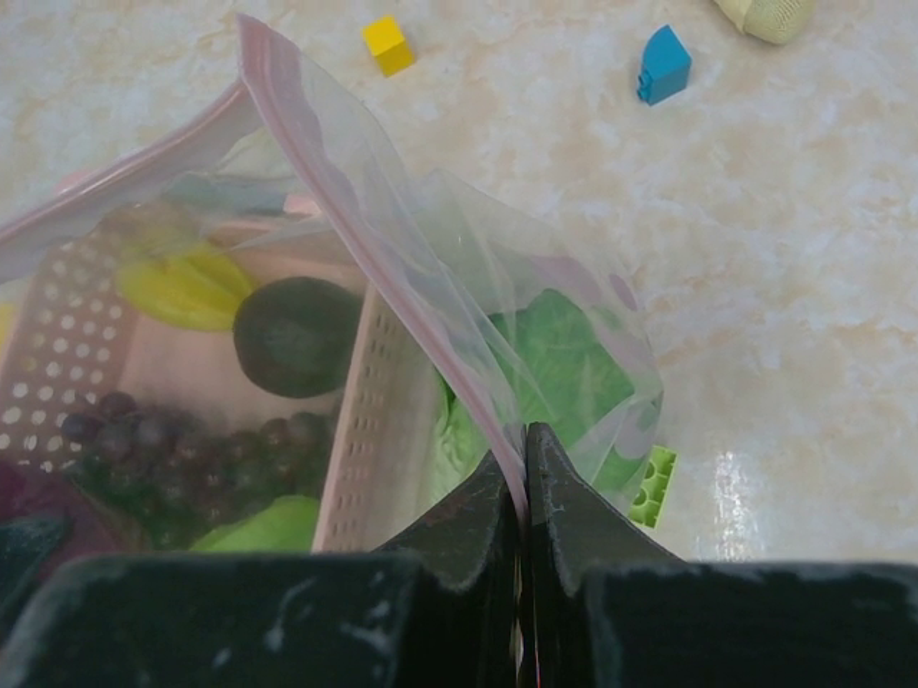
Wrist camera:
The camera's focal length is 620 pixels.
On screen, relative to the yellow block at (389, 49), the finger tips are lower.
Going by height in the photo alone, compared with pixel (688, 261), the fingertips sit lower.
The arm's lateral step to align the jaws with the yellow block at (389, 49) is 4 inches left.
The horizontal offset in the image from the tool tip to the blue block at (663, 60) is 3 inches right.
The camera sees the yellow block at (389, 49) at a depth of 17 inches.
